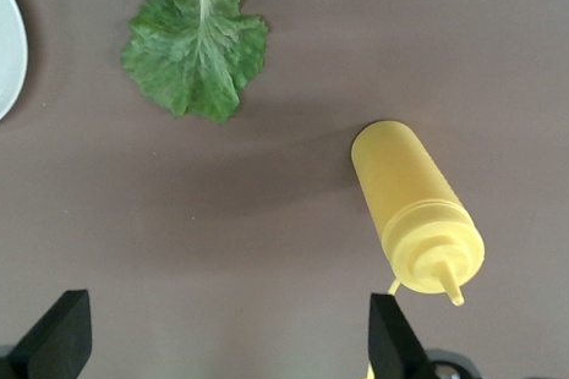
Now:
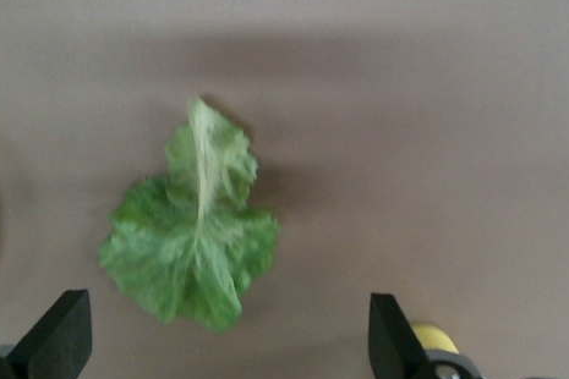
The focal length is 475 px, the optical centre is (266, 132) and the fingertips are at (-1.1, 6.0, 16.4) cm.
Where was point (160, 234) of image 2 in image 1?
[171, 36]
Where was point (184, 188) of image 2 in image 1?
out of view
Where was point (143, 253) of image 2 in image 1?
[158, 55]
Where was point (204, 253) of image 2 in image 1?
[207, 52]
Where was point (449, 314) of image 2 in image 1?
[414, 113]
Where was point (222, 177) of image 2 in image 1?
out of view
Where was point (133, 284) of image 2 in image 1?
[151, 84]
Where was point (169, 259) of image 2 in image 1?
[179, 58]
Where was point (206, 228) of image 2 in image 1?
[207, 29]
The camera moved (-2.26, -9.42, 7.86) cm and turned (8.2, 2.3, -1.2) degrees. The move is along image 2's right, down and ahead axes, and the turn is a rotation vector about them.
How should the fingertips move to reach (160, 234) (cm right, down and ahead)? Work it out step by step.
In image 1: (171, 36)
Lens distortion: small
Corrected for the turn = (171, 36) rotated by (-8.2, -2.3, 1.2) degrees = (154, 103)
Disparity in y = 103 - 234 = -131 px
Pixels from centre = 103 - 132 = -29 px
Depth = (focal length · move down - pixels from centre · move ahead) / disparity = (475 · (-9.42) - (-29) · 7.86) / (-131) = (-4474.5 - (-227.94)) / (-131) = -4246.56 / (-131) = 32.4 cm
Right of the camera = (x - centre x) · depth / focal length = (160 - 266) · 32.4 / 475 = -7.2 cm
Down from the camera = (y - centre y) · depth / focal length = (234 - 132) · 32.4 / 475 = 7.0 cm
Offset = (right, down, depth) - fingertips = (-7.2, 7.0, 32.4) - (-1.1, 6.0, 16.4) = (-6.1, 1.0, 16.0) cm
Between the fingers? no
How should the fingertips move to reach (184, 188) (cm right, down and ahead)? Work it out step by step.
In image 1: out of view, so can't triangulate
Depth ≈ 32.1 cm
Right of the camera = (x - centre x) · depth / focal length = (184 - 266) · 32.1 / 475 = -5.5 cm
Down from the camera = (y - centre y) · depth / focal length = (188 - 132) · 32.1 / 475 = 3.8 cm
Offset = (right, down, depth) - fingertips = (-5.5, 3.8, 32.1) - (-1.1, 6.0, 16.4) = (-4.4, -2.2, 15.7) cm
Between the fingers? no
